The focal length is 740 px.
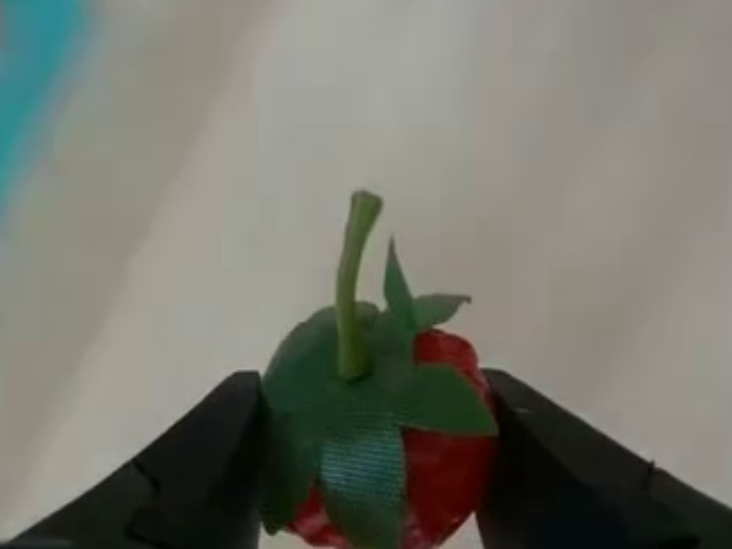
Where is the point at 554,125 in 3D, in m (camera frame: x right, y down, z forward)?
(0.072, -0.057, 0.292)

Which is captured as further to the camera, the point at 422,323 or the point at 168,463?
the point at 422,323

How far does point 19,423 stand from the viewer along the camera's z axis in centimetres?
31.0

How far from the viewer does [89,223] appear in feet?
0.991

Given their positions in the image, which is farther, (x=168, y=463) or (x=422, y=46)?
(x=422, y=46)

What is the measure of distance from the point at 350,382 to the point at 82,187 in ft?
0.802

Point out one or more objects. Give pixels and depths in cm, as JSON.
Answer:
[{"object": "strawberry", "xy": [384, 432], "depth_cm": 8.6}]

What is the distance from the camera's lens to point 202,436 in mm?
80

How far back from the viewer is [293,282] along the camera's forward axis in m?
0.301

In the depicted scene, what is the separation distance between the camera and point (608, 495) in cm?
7.1

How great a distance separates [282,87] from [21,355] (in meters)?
0.161

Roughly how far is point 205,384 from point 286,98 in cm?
12.3

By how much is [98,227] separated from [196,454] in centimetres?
24.9

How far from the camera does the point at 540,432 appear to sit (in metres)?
0.086

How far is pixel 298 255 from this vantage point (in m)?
0.300

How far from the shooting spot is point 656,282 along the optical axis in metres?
0.295

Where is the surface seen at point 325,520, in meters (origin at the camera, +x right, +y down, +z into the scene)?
(-0.005, 0.029, 0.087)
